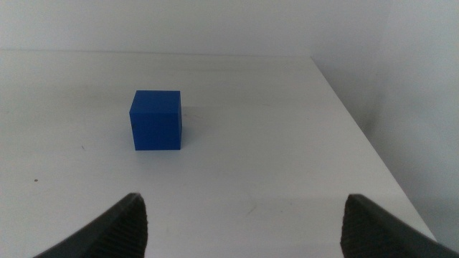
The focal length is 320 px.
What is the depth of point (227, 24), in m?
0.611
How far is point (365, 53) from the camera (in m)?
0.664
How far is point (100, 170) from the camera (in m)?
0.350
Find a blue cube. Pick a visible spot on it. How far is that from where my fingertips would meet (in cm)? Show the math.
Where the fingertips would meet: pixel (247, 214), depth ≈ 11.9 cm
Blue cube: pixel (155, 120), depth ≈ 35.8 cm
Ahead = object depth − fingertip depth = 35.8 − 11.9 = 23.9 cm
Right of the fingertips ≈ -8.9 cm
Down from the fingertips ≈ -4.1 cm
Straight-line distance = √(ahead² + right² + down²) = √(23.9² + (-8.9)² + (-4.1)²) = 25.8 cm
